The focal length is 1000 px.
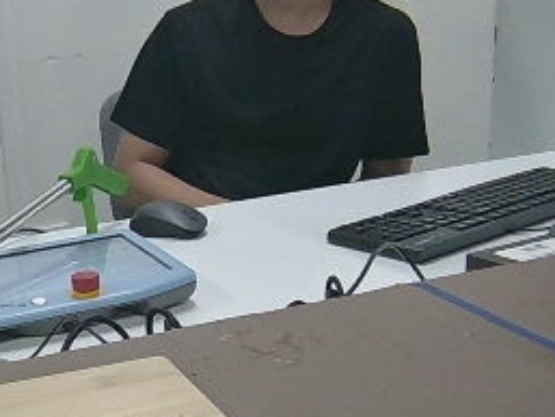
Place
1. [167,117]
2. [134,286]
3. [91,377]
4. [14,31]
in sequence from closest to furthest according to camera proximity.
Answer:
[91,377]
[134,286]
[167,117]
[14,31]

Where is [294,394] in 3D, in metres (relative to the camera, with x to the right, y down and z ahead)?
(0.010, 0.108, 0.585)

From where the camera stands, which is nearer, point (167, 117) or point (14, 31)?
point (167, 117)

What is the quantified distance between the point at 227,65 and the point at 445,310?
3.499 ft

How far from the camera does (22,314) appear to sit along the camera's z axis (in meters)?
0.944

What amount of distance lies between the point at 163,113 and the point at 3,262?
0.687m

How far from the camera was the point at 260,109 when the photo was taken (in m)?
1.716

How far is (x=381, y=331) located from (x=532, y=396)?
0.417 ft

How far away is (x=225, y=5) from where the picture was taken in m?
1.751

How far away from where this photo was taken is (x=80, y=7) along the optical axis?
2.571m

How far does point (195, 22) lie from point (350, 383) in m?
1.229

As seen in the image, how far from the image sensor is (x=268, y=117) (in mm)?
1716

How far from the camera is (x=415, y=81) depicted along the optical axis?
1761mm

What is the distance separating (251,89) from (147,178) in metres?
0.228

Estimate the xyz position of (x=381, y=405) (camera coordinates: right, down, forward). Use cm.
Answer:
(5.8, 11.0, 57.2)

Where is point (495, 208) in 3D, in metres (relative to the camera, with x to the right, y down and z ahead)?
(0.268, 0.002, 1.318)

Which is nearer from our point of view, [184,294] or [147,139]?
[184,294]

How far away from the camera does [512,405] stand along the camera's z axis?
572mm

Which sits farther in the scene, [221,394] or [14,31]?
[14,31]

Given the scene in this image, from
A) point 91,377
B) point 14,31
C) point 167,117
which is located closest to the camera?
point 91,377

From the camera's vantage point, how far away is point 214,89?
5.637 ft

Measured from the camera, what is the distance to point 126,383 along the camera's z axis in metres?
0.561

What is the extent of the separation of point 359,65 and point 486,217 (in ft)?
1.712
